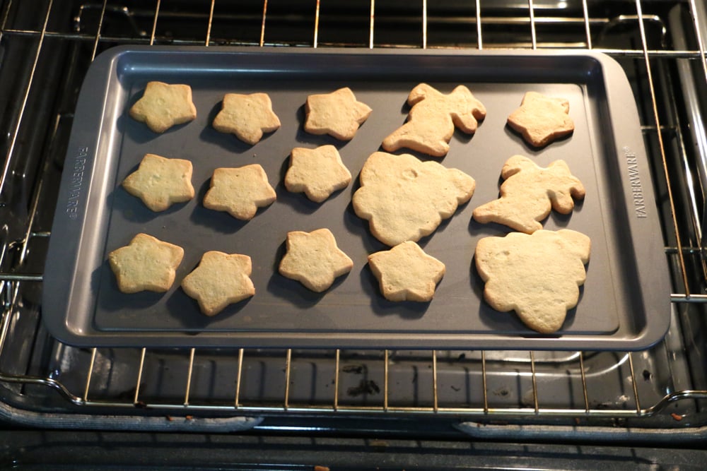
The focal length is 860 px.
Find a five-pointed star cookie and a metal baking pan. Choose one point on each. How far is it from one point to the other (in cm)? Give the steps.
Five-pointed star cookie: at (145, 264), depth ≈ 60.7 cm
Metal baking pan: at (263, 237), depth ≈ 62.8 cm
Offset in the image plane ≈ 8.3 cm
Depth offset = 62.8 - 60.7 = 2.1 cm
Straight-line distance = √(offset in the image plane² + depth offset²) = √(8.3² + 2.1²) = 8.6 cm
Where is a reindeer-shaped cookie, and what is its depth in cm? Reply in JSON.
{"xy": [530, 195], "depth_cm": 62.9}
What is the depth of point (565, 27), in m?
0.763
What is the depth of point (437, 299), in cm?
60.4
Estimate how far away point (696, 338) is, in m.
0.654
